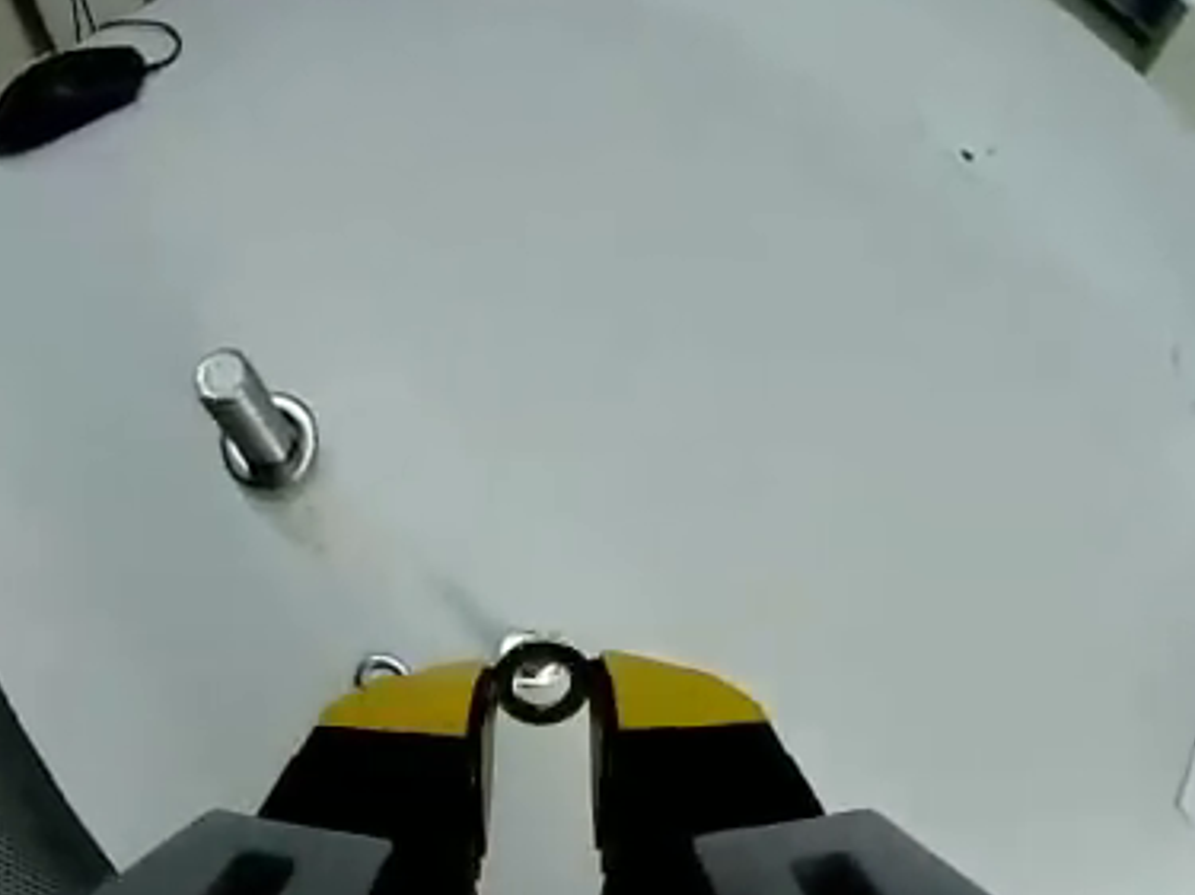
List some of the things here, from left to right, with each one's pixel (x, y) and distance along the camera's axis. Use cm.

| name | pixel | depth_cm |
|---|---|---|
| silver metal bolt | [266, 437] | 20.6 |
| silver metal bolt | [536, 683] | 12.2 |

